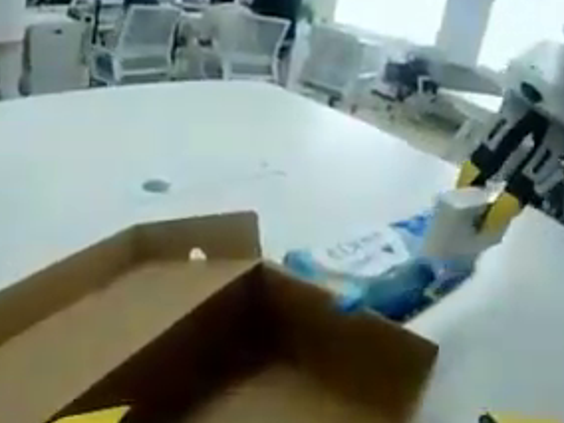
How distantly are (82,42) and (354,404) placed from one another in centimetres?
328.8

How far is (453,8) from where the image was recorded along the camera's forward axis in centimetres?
442.9

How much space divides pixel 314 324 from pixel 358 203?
365 millimetres

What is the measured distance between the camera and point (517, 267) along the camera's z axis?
1.901ft

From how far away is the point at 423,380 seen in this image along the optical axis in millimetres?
263

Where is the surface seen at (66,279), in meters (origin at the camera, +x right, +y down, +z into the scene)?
(-0.190, 0.056, 0.332)

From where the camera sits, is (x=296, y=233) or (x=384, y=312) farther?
(x=296, y=233)

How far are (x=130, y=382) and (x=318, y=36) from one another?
381.1cm

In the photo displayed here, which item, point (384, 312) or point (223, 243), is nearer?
point (223, 243)

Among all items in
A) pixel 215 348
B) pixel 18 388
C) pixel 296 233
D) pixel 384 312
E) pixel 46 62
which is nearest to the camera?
pixel 18 388

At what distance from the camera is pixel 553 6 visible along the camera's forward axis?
12.024 feet

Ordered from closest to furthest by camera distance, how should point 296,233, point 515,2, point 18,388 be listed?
point 18,388
point 296,233
point 515,2

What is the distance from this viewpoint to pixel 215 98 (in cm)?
106.0

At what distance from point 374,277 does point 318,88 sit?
3.55m

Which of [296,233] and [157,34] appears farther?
[157,34]

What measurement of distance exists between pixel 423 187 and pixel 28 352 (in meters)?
0.71

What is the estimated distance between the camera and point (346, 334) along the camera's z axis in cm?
30.8

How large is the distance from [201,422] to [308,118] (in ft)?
2.87

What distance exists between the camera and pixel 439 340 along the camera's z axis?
1.335 feet

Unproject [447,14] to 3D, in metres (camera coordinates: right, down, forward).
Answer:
(2.000, -2.454, 4.497)

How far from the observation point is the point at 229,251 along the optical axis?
348 millimetres

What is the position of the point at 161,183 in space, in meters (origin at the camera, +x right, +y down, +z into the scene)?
(-0.175, -0.042, 0.599)

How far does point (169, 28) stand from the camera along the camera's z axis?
9.239ft
